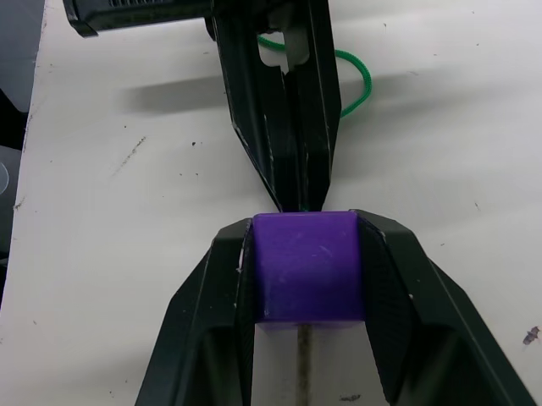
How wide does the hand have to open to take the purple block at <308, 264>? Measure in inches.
1.0 inches

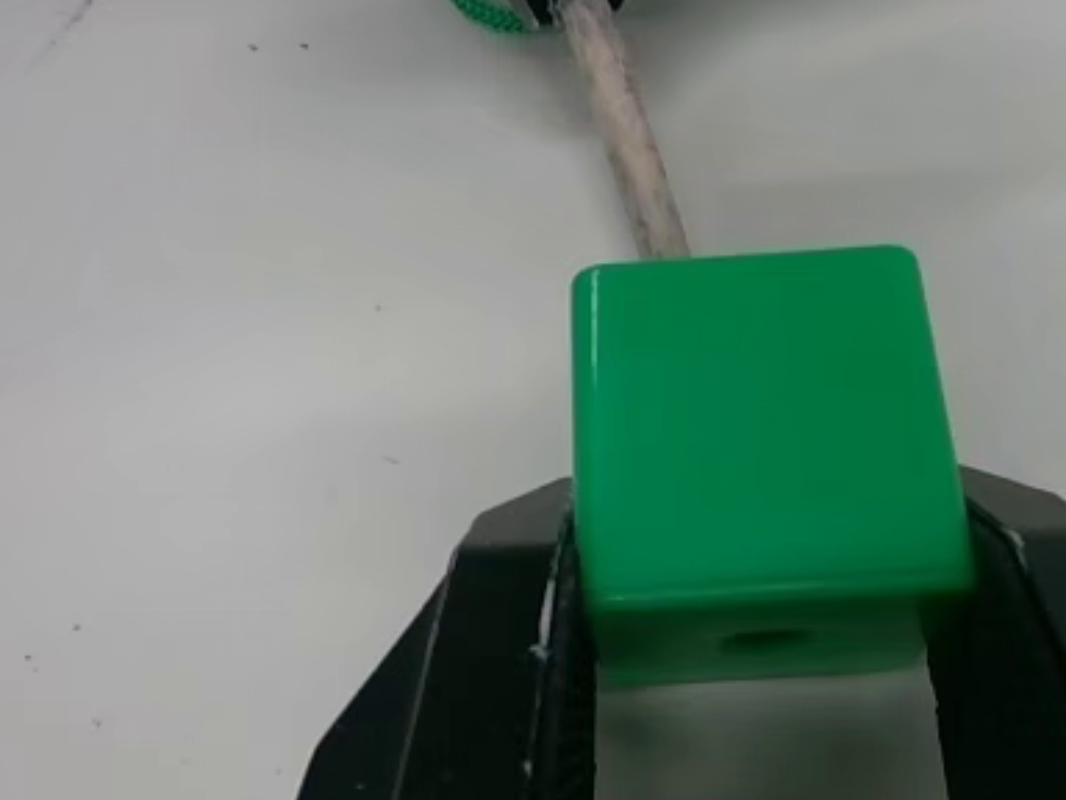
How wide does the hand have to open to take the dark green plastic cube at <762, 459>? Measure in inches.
1.1 inches

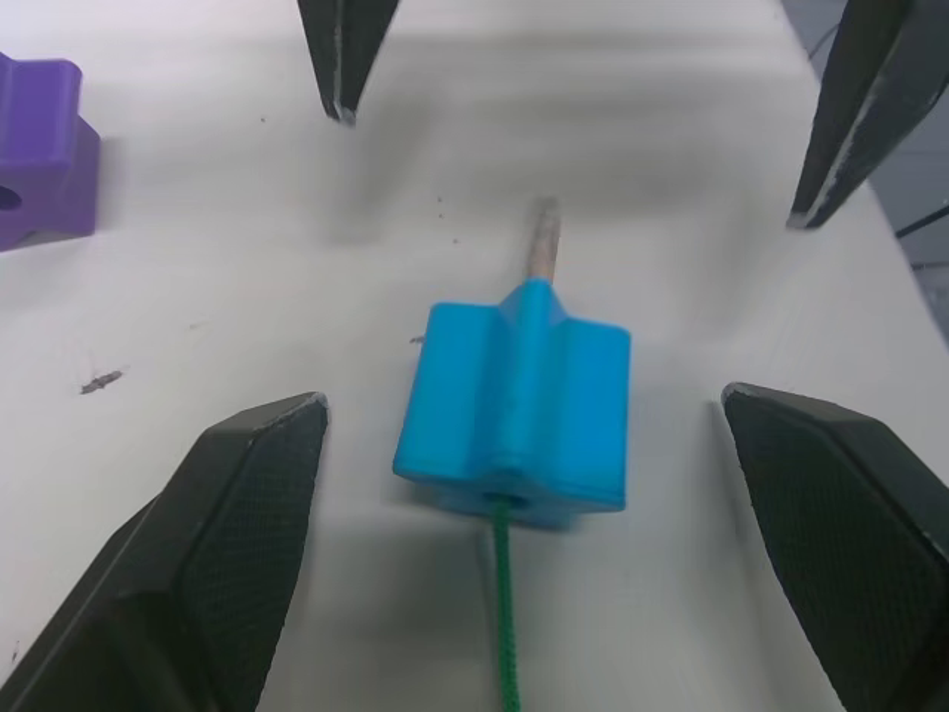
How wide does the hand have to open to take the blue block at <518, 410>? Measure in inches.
1.3 inches

